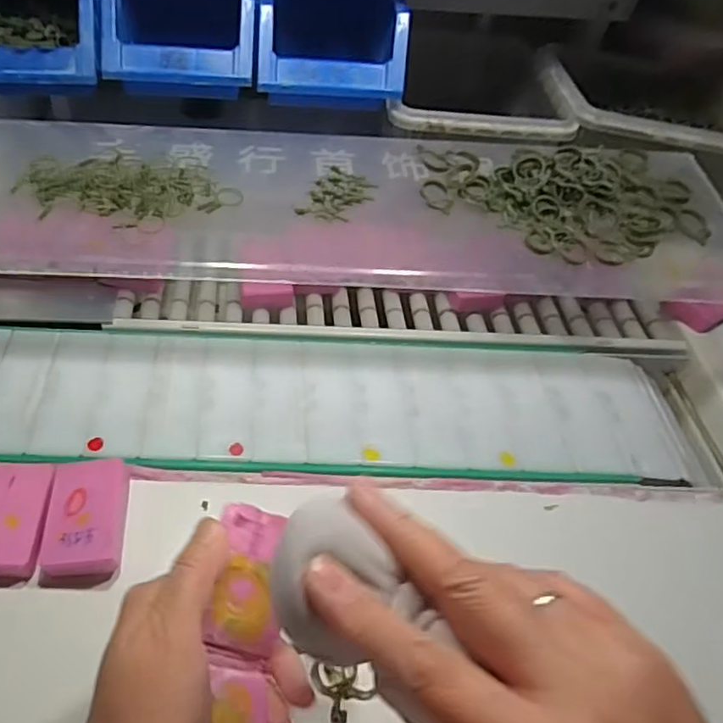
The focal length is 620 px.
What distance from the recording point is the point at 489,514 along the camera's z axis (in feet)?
1.413

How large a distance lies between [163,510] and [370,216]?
0.838ft

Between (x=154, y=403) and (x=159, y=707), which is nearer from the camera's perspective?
(x=159, y=707)

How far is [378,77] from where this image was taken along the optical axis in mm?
520

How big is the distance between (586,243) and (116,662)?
15.99 inches

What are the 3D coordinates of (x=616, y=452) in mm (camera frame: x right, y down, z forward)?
(178, 64, 475)

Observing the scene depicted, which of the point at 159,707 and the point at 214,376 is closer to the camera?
the point at 159,707

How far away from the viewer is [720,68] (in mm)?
677

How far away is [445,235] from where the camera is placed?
1.532 feet

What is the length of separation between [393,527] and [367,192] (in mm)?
313

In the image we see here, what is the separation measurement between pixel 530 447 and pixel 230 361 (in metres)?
0.228

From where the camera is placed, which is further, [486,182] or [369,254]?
[486,182]

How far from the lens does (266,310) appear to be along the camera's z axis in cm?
51.8

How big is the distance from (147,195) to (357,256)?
15.8 centimetres

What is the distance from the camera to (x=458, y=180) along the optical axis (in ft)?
1.608

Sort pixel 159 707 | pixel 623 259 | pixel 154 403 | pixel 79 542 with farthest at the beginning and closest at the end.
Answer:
pixel 623 259 → pixel 154 403 → pixel 79 542 → pixel 159 707

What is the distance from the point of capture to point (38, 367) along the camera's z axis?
42.8cm

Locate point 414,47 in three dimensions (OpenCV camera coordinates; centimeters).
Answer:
(5.5, -35.9, 71.4)

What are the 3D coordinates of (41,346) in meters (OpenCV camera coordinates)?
(-0.248, -0.012, 0.443)

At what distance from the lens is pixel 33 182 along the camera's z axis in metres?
0.420

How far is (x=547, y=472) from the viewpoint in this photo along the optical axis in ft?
1.507

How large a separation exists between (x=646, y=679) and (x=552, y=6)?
68.4cm

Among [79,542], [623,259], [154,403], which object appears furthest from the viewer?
[623,259]
